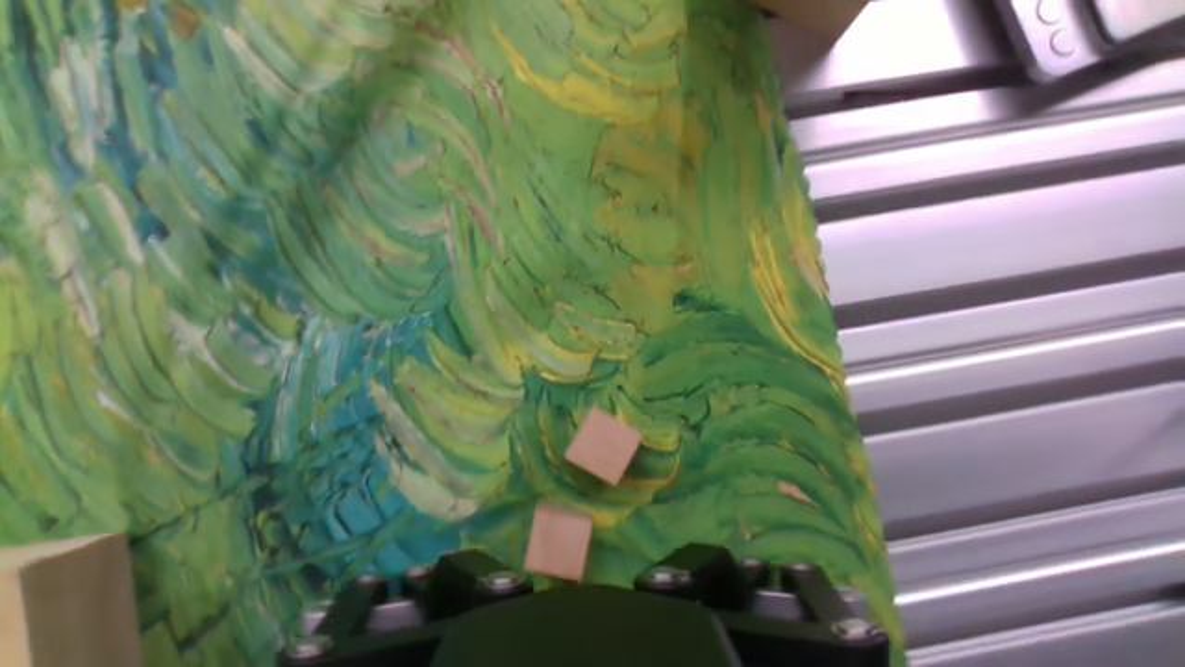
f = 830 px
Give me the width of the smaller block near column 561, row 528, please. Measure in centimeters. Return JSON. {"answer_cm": 2.0}
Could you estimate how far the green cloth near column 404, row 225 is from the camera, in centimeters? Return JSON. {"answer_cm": 30.6}
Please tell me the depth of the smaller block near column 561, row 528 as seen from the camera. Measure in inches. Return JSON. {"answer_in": 11.1}
